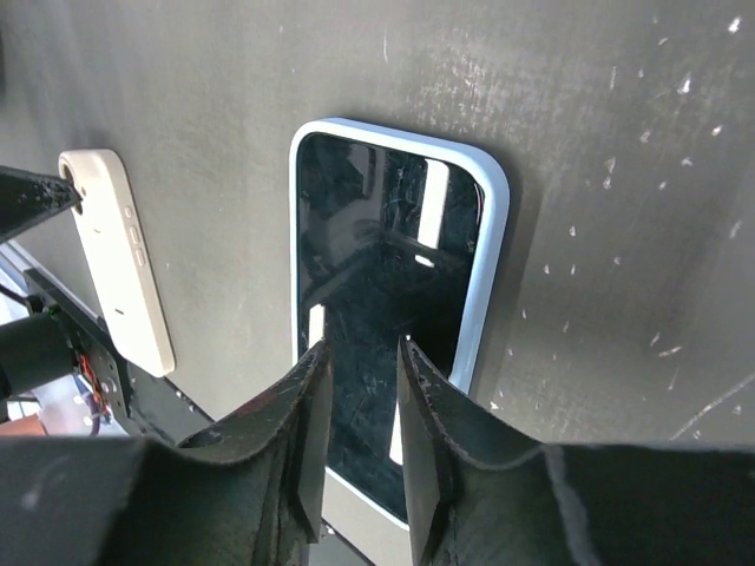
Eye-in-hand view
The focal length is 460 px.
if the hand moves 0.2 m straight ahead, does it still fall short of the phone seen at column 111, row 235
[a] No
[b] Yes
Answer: a
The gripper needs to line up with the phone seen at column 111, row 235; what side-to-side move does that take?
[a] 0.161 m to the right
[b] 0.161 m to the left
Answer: b
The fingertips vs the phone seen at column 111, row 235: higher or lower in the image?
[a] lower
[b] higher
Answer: a
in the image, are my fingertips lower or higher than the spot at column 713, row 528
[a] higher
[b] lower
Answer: a
